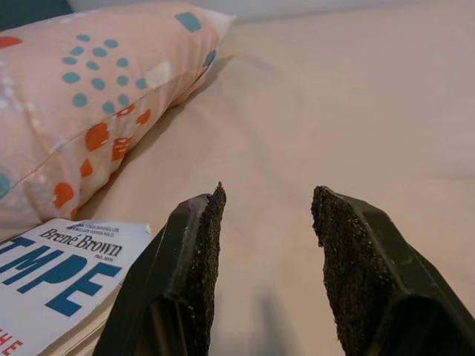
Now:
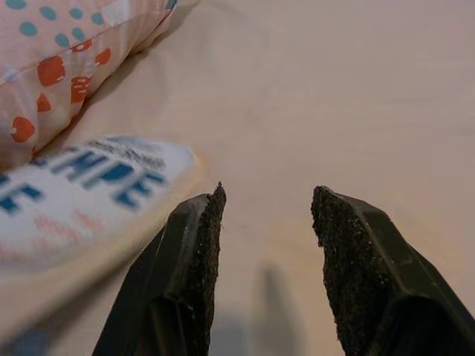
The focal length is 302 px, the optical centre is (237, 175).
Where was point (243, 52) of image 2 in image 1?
[277, 111]
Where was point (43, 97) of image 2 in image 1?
[87, 162]
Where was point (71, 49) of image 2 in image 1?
[116, 114]
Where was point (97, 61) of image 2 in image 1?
[138, 122]
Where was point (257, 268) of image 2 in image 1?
out of view
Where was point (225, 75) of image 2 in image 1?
[260, 135]
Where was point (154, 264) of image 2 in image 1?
on the gripper
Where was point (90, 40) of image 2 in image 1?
[133, 104]
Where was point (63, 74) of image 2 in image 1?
[107, 138]
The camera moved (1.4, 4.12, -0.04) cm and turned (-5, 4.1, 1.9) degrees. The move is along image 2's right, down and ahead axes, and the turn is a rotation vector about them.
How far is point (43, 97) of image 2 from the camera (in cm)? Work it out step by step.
In image 1: (87, 162)
Lens distortion: small
With the camera's turn undone = (87, 162) rotated by (5, -4.1, -1.9) degrees = (57, 140)
Parallax in y = 140 - 97 = 43 px
Pixels from centre = 140 - 175 = -35 px
Depth = (focal length * move down - pixels from centre * move ahead) / parallax = (302 * 4.12 - (-35) * (-0.04)) / 43 = (1244.24 - 1.4) / 43 = 1242.84 / 43 = 28.9 cm
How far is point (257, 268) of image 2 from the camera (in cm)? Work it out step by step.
In image 1: out of view, so can't triangulate
Depth ~ 19.2 cm
